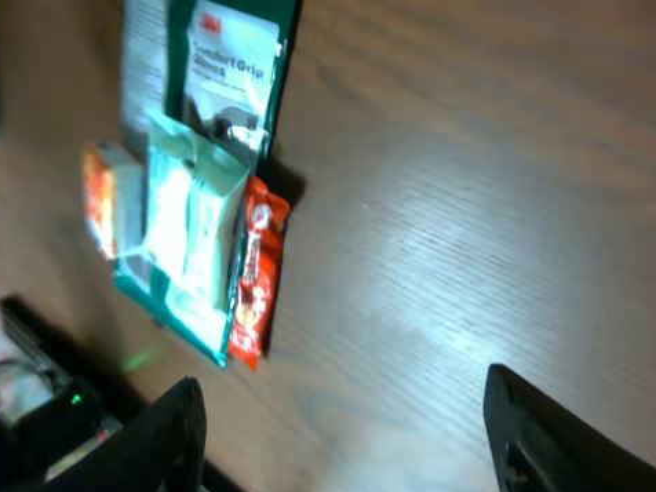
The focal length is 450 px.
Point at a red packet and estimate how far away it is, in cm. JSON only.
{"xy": [265, 206], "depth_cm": 27.2}
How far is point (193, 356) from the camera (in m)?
0.400
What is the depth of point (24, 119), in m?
0.425
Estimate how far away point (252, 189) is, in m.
0.272
